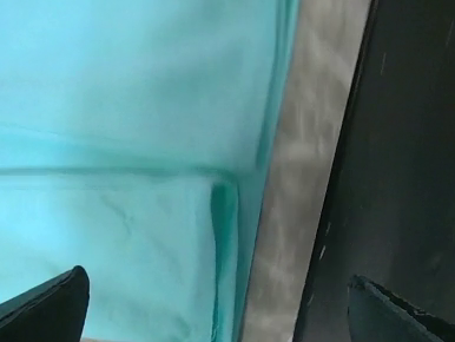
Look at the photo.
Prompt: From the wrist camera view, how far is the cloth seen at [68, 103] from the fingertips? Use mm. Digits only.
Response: 167

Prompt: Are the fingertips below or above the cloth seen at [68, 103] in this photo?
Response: below

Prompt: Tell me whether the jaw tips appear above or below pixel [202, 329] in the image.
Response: above

